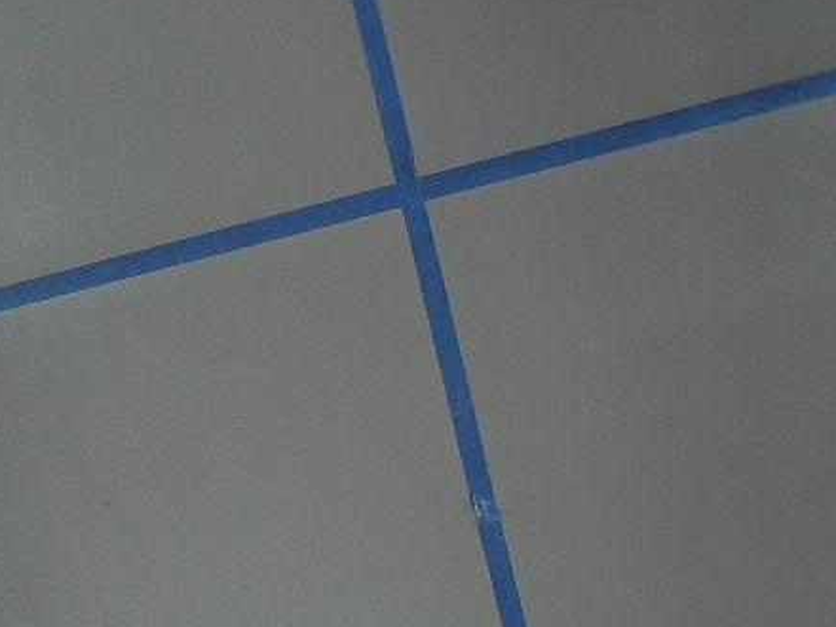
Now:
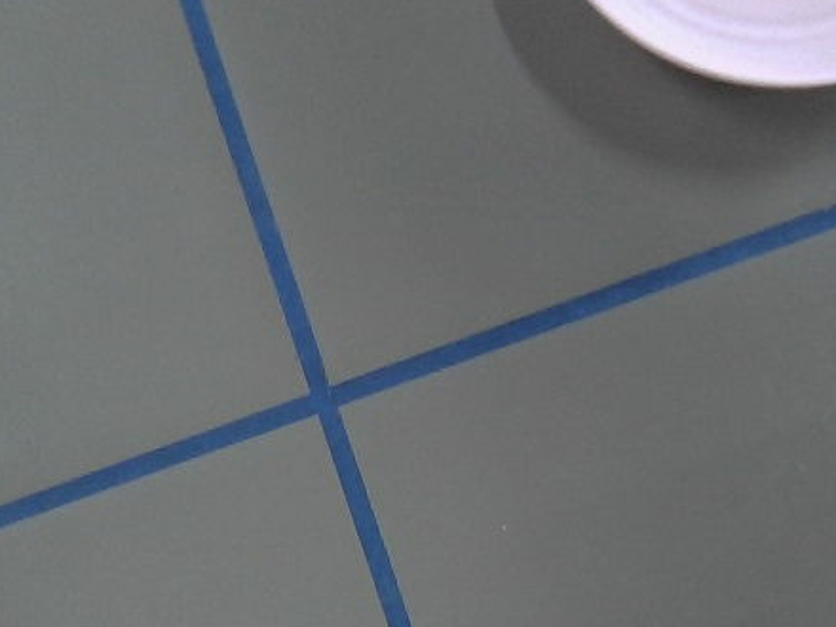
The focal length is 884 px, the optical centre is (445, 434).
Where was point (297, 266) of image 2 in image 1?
[394, 40]
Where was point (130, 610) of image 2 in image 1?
[178, 402]
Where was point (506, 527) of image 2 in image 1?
[594, 348]
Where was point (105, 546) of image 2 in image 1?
[157, 330]
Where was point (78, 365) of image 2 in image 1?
[143, 129]
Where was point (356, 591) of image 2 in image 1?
[425, 403]
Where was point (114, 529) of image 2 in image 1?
[169, 312]
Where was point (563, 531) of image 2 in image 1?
[655, 358]
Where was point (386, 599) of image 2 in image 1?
[457, 414]
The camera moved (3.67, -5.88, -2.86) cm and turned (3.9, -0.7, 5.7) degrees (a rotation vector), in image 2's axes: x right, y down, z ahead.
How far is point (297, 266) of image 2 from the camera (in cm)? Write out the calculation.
Match in image 1: (394, 40)
Lens distortion: small
With the camera's turn undone = (394, 40) rotated by (-3.9, 0.7, -5.7) degrees = (371, 117)
Parallax in y = 117 − 266 = -149 px
Pixels from centre = 117 − 434 = -317 px
Depth = (focal length × move down − pixels from centre × move ahead) ÷ parallax = (884 × (-5.88) − (-317) × (-2.86)) ÷ (-149) = (-5197.92 − 906.62) ÷ (-149) = -6104.54 ÷ (-149) = 41.0 cm
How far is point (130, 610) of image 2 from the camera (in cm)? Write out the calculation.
Match in image 1: (178, 402)
Lens distortion: small
With the camera's turn undone = (178, 402) rotated by (-3.9, 0.7, -5.7) degrees = (191, 488)
Parallax in y = 488 − 610 = -122 px
Pixels from centre = 488 − 434 = 54 px
Depth = (focal length × move down − pixels from centre × move ahead) ÷ parallax = (884 × (-5.88) − 54 × (-2.86)) ÷ (-122) = (-5197.92 − (-154.44)) ÷ (-122) = -5043.48 ÷ (-122) = 41.3 cm
